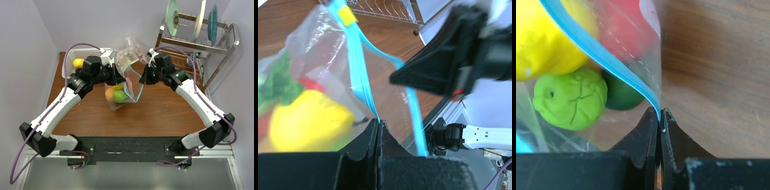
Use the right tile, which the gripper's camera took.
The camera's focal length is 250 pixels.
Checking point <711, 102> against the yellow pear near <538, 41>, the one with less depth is the yellow pear near <538, 41>.
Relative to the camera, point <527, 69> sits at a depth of sixteen centimetres.
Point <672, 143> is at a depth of nine centimetres.
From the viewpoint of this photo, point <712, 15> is thirty-six centimetres away.
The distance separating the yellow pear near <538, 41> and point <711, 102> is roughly twenty-eight centimetres.
